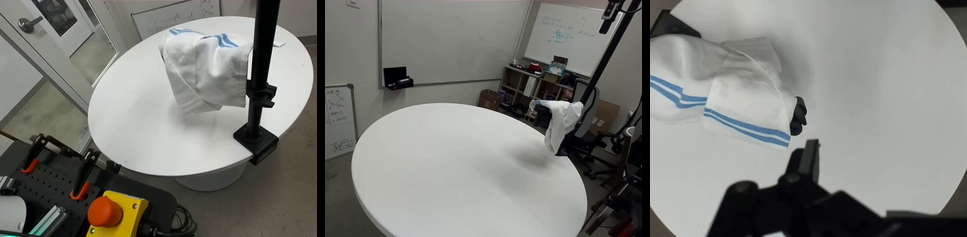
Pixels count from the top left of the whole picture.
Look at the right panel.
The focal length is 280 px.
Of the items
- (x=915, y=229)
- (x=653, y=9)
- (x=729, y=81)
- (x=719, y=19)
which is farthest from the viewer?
(x=653, y=9)

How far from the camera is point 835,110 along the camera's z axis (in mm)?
699

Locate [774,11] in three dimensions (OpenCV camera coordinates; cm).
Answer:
(-7.2, -23.2, 62.4)

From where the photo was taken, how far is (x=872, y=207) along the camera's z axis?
801mm

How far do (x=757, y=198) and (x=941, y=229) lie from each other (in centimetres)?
6.5

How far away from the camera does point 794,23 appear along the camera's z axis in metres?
0.633

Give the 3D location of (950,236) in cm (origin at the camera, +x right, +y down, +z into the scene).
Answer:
(4.5, 3.7, 8.4)

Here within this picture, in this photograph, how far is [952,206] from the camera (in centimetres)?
174.2

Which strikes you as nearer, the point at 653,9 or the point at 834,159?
the point at 834,159

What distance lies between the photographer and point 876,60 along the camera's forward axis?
663 mm

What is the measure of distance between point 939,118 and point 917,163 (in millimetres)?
142

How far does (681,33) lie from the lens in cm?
60.7

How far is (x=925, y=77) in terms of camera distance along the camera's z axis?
2.237 feet

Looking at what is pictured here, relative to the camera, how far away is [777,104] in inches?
15.97

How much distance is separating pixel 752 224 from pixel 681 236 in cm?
82.2

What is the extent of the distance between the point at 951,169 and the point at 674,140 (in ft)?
2.427

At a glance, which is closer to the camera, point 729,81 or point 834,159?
point 729,81
